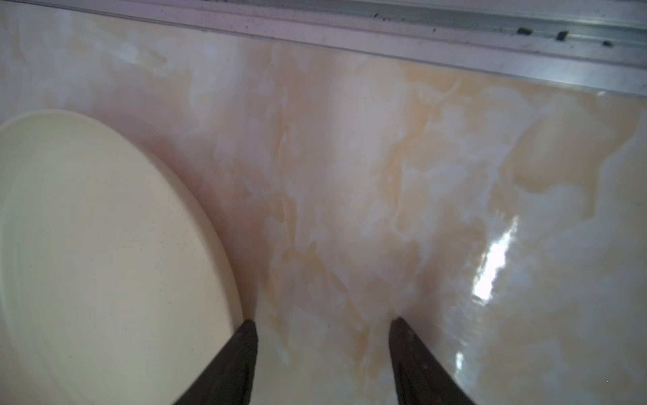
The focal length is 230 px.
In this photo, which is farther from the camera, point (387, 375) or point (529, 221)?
point (387, 375)

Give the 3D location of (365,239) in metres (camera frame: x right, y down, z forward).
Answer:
(0.020, 0.015, 0.100)

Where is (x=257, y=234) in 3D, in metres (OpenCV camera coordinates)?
(-0.033, 0.015, 0.116)

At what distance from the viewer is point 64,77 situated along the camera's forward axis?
149 mm

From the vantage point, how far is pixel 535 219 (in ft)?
0.268

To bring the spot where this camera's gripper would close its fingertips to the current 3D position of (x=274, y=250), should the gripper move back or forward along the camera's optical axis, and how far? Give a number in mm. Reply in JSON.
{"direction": "forward", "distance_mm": 19}

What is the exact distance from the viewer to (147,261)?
0.418 ft

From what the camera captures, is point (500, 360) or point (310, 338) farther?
point (310, 338)

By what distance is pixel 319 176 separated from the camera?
0.341 feet

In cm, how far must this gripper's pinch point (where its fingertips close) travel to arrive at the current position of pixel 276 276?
3.5

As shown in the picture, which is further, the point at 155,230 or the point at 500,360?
the point at 155,230

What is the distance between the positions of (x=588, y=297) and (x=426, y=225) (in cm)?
5.7

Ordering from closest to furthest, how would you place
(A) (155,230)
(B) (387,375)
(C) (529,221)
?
(C) (529,221)
(B) (387,375)
(A) (155,230)

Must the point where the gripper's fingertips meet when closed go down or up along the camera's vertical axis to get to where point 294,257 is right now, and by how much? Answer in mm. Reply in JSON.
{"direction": "up", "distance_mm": 26}

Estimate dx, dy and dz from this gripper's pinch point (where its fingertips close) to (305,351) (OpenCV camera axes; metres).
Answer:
(-0.008, 0.019, 0.019)

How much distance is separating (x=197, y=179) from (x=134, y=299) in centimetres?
7.9

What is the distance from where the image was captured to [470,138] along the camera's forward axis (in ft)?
0.281

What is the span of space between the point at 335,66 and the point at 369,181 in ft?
0.159

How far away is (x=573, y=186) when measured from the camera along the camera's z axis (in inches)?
3.08

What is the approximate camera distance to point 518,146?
0.082 meters

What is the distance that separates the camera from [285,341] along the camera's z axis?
0.117 metres

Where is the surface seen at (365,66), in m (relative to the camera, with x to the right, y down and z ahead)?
(0.019, -0.054, 0.095)

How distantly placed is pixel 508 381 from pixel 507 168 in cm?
7.7

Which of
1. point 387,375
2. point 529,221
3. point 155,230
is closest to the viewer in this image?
point 529,221

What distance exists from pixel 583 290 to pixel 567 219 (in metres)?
0.024

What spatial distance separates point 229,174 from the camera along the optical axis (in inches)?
4.65

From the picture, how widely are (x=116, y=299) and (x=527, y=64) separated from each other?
0.773 feet
